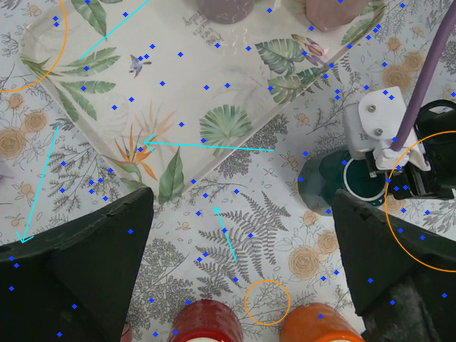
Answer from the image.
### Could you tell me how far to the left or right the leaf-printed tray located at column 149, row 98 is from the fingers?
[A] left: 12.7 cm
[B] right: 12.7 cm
[A]

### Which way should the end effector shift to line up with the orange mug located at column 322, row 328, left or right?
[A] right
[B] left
[A]

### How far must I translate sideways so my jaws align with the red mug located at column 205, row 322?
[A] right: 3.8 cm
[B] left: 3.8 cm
[B]

